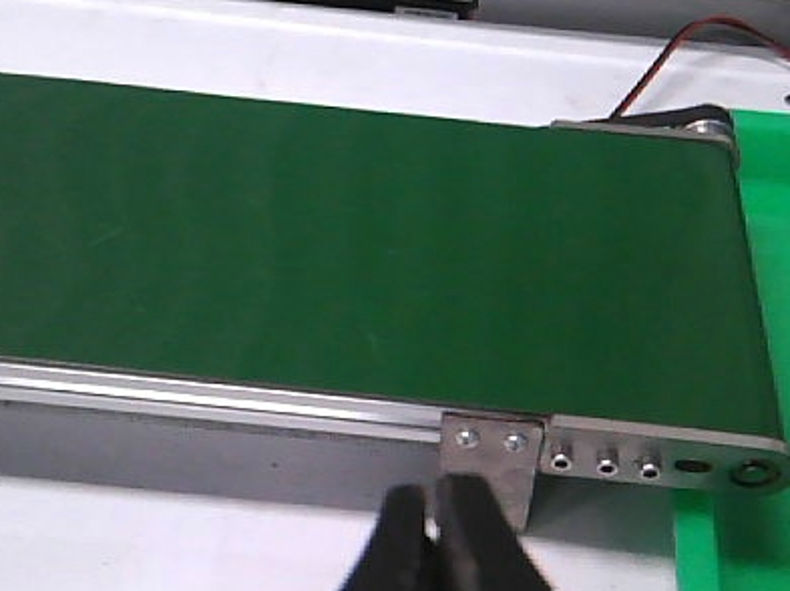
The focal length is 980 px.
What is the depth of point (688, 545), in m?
0.327
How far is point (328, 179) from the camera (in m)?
0.371
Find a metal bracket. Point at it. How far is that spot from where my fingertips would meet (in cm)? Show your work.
Where the fingertips would meet: at (449, 557), depth ~ 11.7 cm
Metal bracket: at (497, 447), depth ~ 32.0 cm
Forward = object depth - fingertip depth = 32.0 - 11.7 = 20.3 cm
Right of the fingertips ~ 1.7 cm
Down from the fingertips ~ 1.9 cm
Distance = sqrt(forward**2 + right**2 + down**2) = sqrt(20.3**2 + 1.7**2 + 1.9**2) = 20.5 cm
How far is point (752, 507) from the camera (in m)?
0.360
